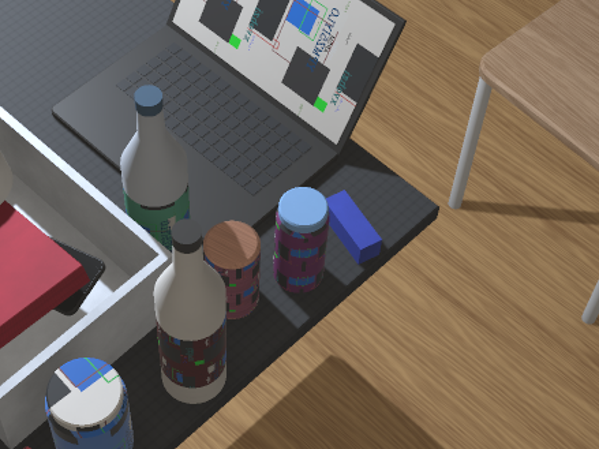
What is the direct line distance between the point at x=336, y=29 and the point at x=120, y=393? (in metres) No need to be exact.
Around 0.6m, point to point.
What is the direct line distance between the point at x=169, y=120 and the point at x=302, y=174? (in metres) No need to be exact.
Around 0.2m, point to point.
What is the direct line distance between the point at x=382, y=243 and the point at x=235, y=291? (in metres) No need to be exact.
Around 0.2m, point to point.
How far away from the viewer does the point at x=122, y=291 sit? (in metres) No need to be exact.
1.4m, roughly.
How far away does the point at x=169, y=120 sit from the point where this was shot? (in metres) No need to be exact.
1.6m or so.
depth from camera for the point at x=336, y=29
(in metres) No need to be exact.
The depth is 1.6m.
